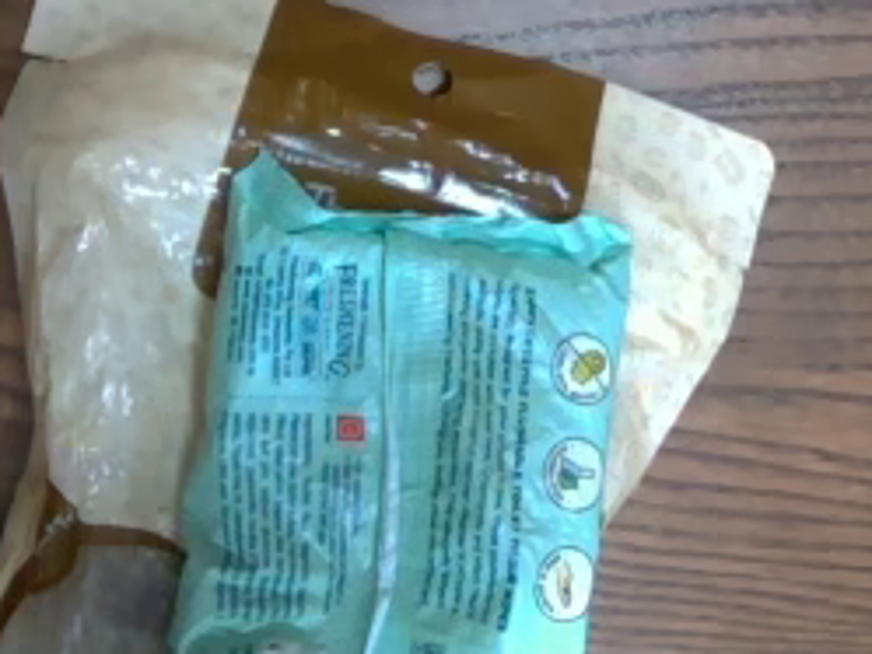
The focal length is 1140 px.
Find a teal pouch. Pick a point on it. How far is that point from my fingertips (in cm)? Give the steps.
Where the fingertips would meet: at (485, 643), depth ≈ 9.5 cm
Teal pouch: at (397, 477), depth ≈ 20.0 cm
Ahead = object depth − fingertip depth = 20.0 − 9.5 = 10.5 cm
Right of the fingertips ≈ -1.6 cm
Down from the fingertips ≈ 0.8 cm
Straight-line distance = √(ahead² + right² + down²) = √(10.5² + (-1.6)² + 0.8²) = 10.7 cm
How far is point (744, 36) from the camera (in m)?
0.25
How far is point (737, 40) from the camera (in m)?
0.25
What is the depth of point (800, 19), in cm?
24.8
